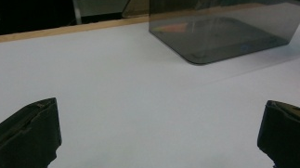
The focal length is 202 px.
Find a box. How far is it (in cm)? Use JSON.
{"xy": [223, 26], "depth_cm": 27.4}
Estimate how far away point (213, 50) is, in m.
0.295
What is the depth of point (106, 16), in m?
1.732
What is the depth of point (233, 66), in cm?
30.5
